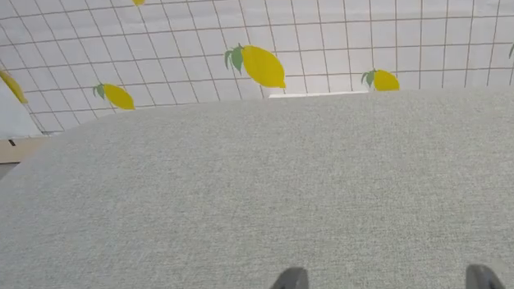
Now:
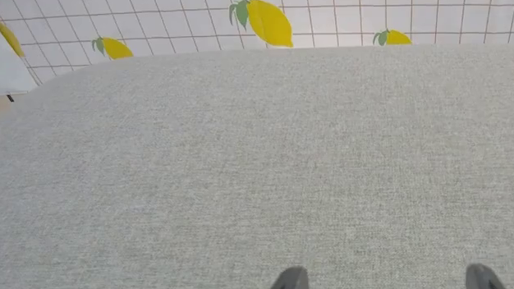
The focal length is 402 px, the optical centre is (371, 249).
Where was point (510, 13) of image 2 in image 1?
[488, 51]
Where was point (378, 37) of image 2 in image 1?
[366, 76]
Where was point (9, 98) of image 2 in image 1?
[11, 142]
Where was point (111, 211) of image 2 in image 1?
[136, 255]
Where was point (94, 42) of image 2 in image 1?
[95, 88]
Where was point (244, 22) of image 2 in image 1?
[239, 66]
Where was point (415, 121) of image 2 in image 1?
[402, 164]
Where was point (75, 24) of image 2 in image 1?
[77, 72]
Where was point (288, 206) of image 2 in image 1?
[294, 245]
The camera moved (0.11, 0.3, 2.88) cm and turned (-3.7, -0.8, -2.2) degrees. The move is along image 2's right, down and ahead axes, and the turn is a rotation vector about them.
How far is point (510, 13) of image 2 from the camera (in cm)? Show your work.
Same point in image 1: (488, 51)
Lens distortion: small
With the camera's turn undone = (488, 51) rotated by (3.7, 0.8, 2.2) degrees = (507, 22)
Shift in y = 22 - 13 = 9 px, too small to triangulate
Depth by eye ≈ 76.4 cm
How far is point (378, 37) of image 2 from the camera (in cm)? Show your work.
Same point in image 1: (366, 76)
Lens distortion: small
With the camera's turn undone = (366, 76) rotated by (3.7, 0.8, 2.2) degrees = (379, 44)
Shift in y = 44 - 37 = 7 px, too small to triangulate
Depth by eye ≈ 80.8 cm
